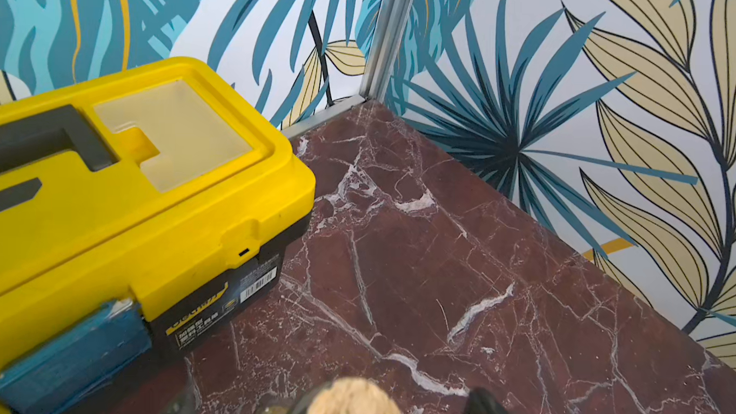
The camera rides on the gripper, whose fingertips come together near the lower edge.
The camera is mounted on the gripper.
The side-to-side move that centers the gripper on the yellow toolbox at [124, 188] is 12.3 cm left.
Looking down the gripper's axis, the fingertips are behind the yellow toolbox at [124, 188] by 13.4 cm.
